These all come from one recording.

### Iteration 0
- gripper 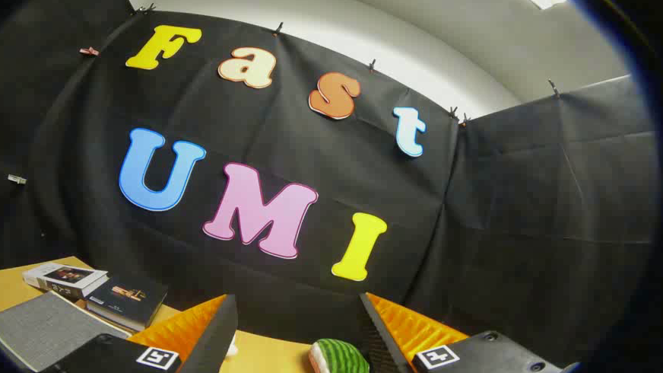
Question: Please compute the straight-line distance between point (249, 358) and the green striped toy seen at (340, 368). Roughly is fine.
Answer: 28 centimeters.

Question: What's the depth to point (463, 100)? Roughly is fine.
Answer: 155 centimeters.


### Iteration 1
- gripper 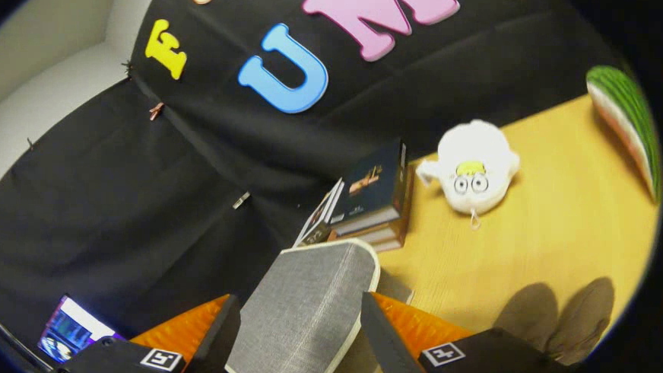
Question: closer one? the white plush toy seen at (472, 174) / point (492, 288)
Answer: Point (492, 288).

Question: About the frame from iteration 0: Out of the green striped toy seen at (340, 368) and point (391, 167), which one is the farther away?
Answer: Point (391, 167).

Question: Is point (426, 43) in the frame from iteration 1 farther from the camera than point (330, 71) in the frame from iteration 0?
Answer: No.

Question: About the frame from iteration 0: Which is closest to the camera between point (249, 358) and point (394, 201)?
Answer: Point (249, 358).

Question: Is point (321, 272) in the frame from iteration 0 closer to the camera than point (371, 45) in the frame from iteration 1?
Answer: No.

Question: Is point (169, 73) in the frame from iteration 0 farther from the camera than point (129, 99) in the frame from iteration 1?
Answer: No.

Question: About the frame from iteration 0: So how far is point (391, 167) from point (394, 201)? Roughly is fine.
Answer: 18 centimeters.

